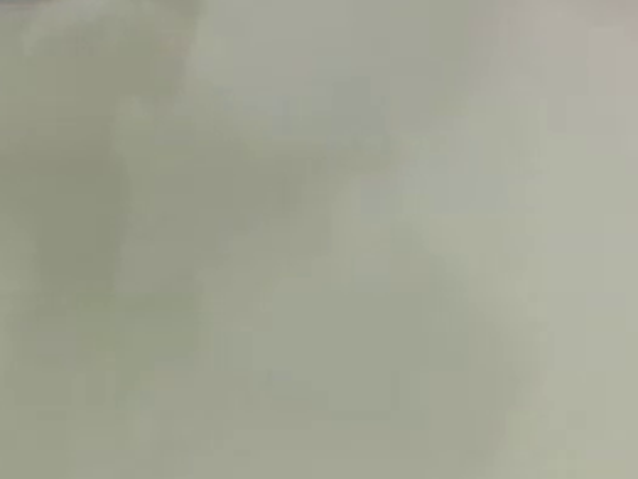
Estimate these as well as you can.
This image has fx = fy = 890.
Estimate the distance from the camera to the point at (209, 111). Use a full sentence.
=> The point at (209, 111) is at a depth of 45.7 cm.
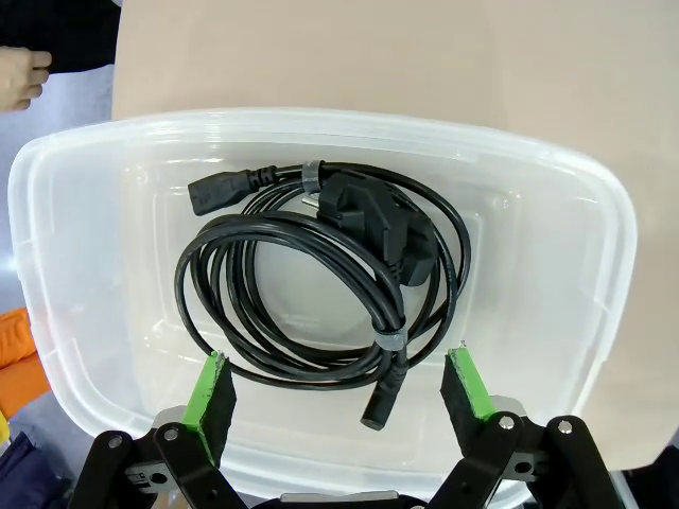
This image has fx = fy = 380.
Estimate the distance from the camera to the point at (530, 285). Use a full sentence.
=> The point at (530, 285) is at a depth of 25.5 cm.
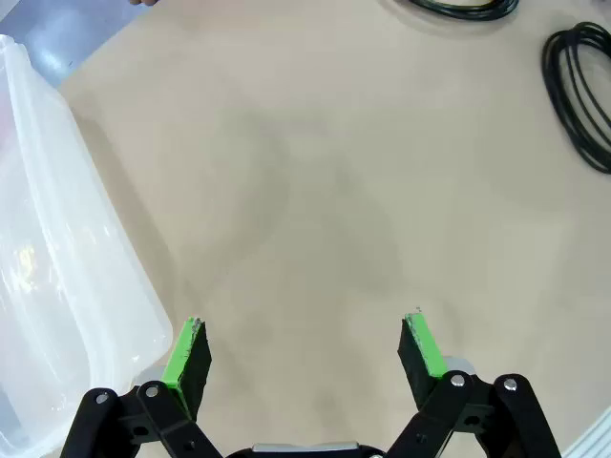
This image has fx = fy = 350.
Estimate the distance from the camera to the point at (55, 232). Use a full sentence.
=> The point at (55, 232) is at a depth of 14.8 cm.
